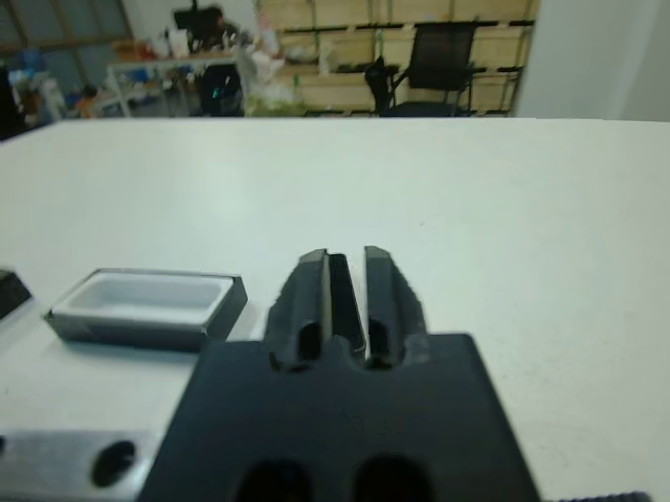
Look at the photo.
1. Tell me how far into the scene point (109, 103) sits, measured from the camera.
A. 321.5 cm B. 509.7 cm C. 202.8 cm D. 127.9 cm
A
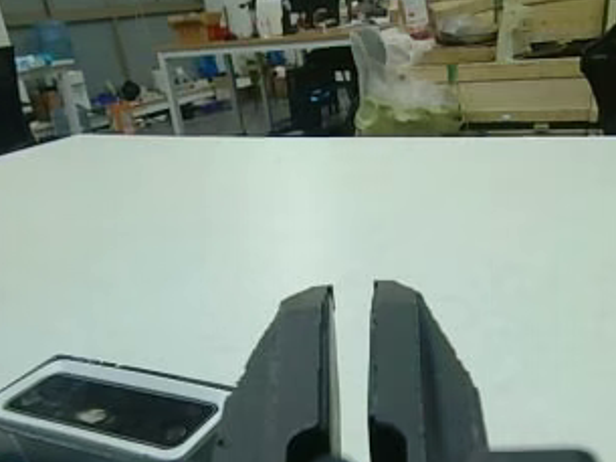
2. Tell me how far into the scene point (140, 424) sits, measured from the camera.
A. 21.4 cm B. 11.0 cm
A
